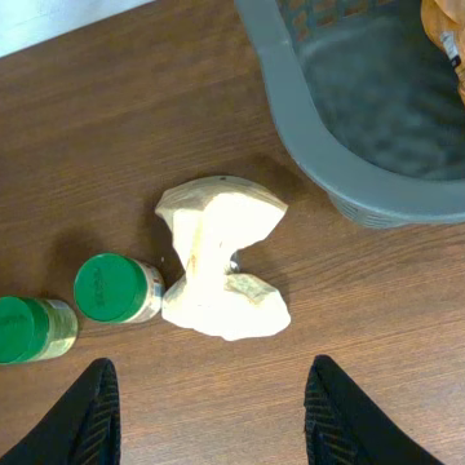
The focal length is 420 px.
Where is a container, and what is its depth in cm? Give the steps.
Position in the image: (29, 327)
Endpoints: (26, 299), (26, 361)
Span in the image = 361 − 299 = 62 px
True span ≈ 6.0 cm
Distance = focal length × true span ÷ span in the image = 420 × 6.0 ÷ 62 = 40.6 cm
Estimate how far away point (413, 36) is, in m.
0.453
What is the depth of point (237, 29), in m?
0.522
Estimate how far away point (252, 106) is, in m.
0.497
